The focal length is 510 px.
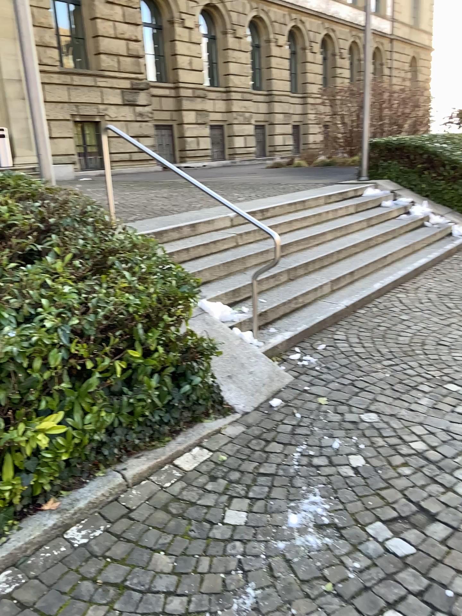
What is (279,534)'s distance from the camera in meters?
2.20

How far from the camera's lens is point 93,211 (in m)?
3.46

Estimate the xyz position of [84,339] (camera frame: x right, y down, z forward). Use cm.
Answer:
(-74, 19, 258)

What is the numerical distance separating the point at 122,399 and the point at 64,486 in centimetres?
48

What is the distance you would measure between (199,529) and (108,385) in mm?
826

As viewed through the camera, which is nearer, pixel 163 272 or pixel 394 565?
pixel 394 565

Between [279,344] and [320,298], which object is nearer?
[279,344]

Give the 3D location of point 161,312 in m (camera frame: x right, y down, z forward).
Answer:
(-0.39, 0.07, 2.92)

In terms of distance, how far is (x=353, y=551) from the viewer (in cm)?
208

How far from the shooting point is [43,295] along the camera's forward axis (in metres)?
2.59

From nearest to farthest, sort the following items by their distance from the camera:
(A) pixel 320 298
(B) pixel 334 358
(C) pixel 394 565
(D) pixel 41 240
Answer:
(C) pixel 394 565 → (D) pixel 41 240 → (B) pixel 334 358 → (A) pixel 320 298

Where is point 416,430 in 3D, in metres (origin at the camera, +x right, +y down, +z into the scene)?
(1.07, 0.74, 2.93)

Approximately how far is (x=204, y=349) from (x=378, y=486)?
4.01 ft

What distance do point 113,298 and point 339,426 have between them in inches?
59.9

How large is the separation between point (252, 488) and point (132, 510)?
1.92 feet

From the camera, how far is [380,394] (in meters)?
3.38

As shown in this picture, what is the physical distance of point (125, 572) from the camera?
2.05 m

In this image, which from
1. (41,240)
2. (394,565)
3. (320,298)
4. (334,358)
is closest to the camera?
(394,565)

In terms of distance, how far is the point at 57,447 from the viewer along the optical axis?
2336 millimetres

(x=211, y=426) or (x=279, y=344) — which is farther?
(x=279, y=344)

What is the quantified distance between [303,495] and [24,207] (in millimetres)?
2387

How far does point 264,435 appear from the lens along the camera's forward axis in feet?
9.78

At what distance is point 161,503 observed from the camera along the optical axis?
2.43 m
